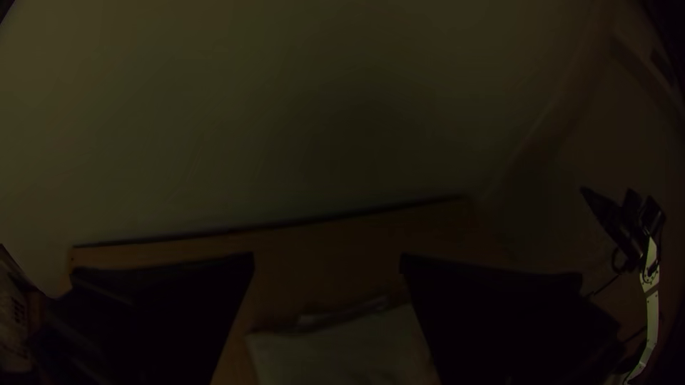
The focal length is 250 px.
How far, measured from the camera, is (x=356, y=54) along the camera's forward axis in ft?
1.02

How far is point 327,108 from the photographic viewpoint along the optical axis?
0.37 m

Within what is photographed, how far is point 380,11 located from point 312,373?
22.21 inches

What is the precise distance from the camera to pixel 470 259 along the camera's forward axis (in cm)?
62.1

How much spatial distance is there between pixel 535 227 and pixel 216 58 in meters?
1.14

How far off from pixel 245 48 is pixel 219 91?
2.65 inches

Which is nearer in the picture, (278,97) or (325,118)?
(278,97)

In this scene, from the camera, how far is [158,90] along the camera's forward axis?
0.24 meters

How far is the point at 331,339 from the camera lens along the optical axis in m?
0.38

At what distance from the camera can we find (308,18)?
0.25 metres

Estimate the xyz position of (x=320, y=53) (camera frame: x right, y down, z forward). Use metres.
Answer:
(-0.008, -0.192, 0.293)

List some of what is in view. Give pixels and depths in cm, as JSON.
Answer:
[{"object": "t-shirt", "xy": [342, 353], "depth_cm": 36.8}]

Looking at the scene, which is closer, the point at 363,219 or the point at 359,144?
the point at 359,144

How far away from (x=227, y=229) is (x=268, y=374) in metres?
0.31

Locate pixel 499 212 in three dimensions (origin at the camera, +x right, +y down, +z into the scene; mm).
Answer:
(806, 82, 951)

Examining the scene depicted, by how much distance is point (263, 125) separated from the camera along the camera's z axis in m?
0.35

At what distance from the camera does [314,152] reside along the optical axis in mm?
435

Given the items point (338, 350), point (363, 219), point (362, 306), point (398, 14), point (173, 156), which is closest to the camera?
point (398, 14)
